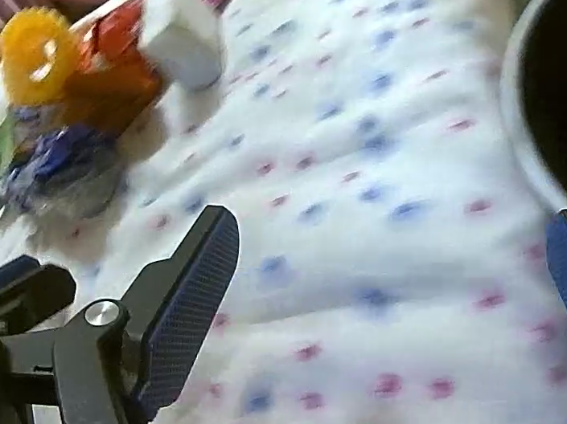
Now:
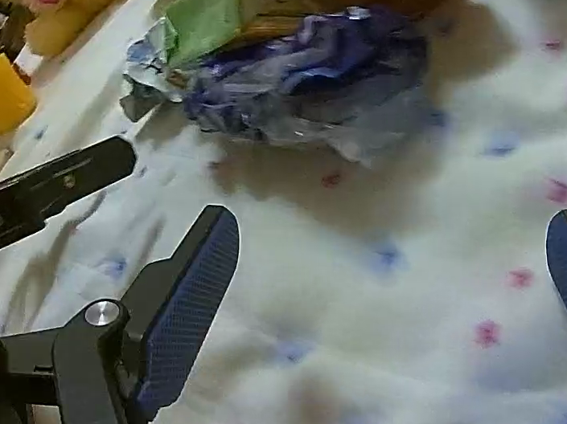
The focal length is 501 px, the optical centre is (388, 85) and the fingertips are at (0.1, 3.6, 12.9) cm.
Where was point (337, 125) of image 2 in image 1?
[64, 200]
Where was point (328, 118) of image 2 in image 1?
[56, 195]
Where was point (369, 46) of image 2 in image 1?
[68, 150]
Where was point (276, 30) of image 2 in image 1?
[36, 146]
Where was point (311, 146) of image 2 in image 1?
[54, 215]
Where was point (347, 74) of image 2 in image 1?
[56, 169]
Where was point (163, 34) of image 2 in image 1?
out of view
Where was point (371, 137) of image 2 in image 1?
[84, 205]
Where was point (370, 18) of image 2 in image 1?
[68, 133]
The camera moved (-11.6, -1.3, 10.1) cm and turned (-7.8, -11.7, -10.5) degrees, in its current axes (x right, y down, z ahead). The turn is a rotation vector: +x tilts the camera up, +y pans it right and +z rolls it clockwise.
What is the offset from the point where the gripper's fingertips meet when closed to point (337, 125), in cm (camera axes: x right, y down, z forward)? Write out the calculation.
Same point in image 1: (64, 200)
Lens distortion: too large to triangulate
Estimated depth ~ 15.9 cm
Right of the camera = (x - centre x) * depth / focal length = (337 - 388) * 15.9 / 501 = -1.6 cm
Down from the camera = (y - centre y) * depth / focal length = (125 - 85) * 15.9 / 501 = 1.3 cm
Offset = (right, down, depth) - fingertips = (-1.6, 1.3, 15.9) - (0.1, 3.6, 12.9) = (-1.7, -2.3, 3.0) cm
Between the fingers? no
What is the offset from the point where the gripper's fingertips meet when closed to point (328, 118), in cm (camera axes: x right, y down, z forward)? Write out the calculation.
Same point in image 1: (56, 195)
Lens distortion: too large to triangulate
Estimated depth ~ 15.9 cm
Right of the camera = (x - centre x) * depth / focal length = (328 - 388) * 15.9 / 501 = -1.9 cm
Down from the camera = (y - centre y) * depth / focal length = (118 - 85) * 15.9 / 501 = 1.0 cm
Offset = (right, down, depth) - fingertips = (-1.9, 1.0, 15.9) - (0.1, 3.6, 12.9) = (-2.0, -2.6, 3.0) cm
Between the fingers? no
